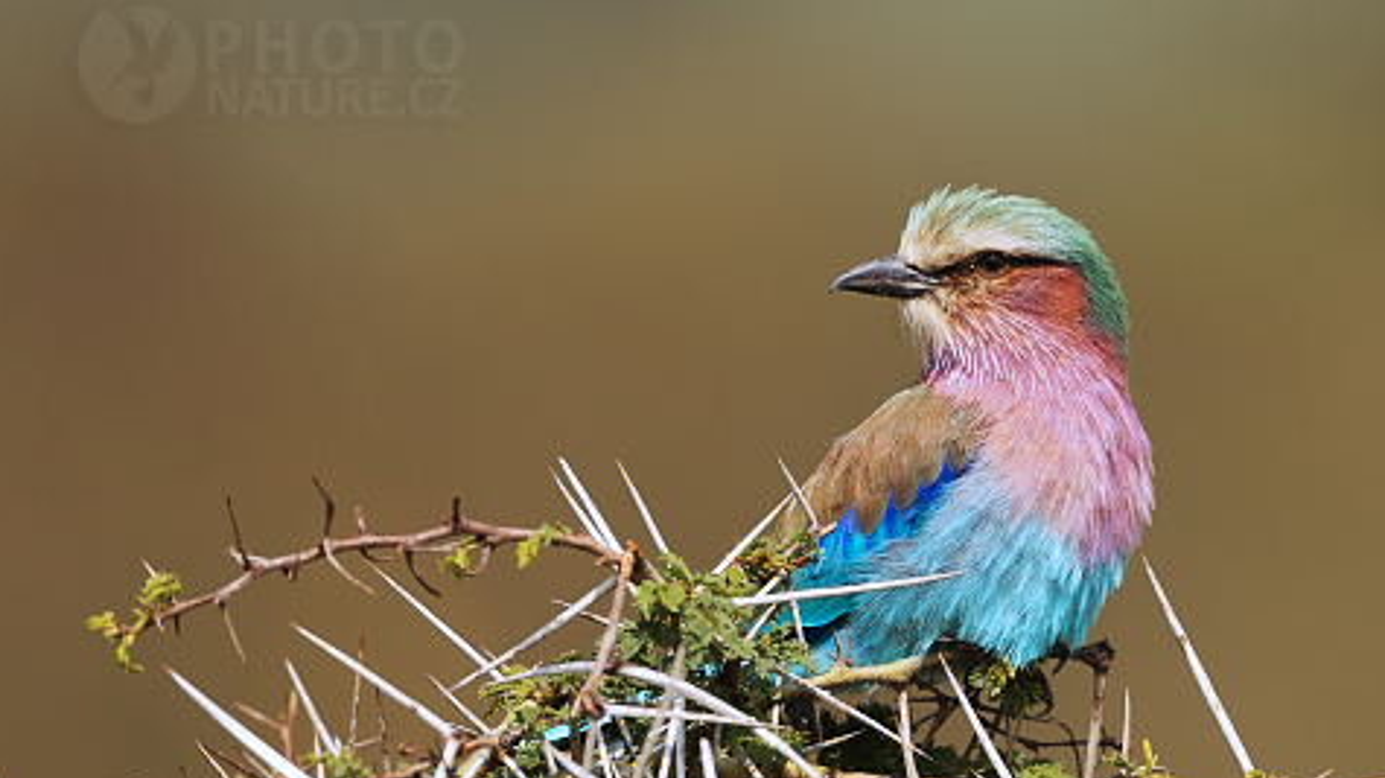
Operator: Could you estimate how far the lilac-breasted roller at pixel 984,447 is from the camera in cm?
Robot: Somewhere near 93.8 cm.
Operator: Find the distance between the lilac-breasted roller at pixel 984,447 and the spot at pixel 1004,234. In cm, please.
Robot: Roughly 9.3 cm in a straight line.
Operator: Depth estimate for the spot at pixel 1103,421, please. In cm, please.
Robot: Roughly 95.3 cm from the viewpoint.
